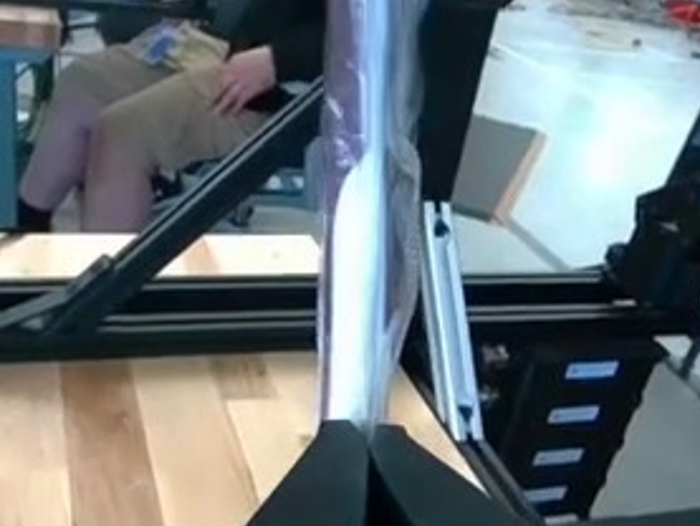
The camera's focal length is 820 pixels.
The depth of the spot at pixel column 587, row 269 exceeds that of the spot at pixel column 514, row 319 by 105 mm.
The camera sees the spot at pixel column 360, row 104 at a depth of 107 mm.
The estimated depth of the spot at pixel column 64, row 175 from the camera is 1804 mm.
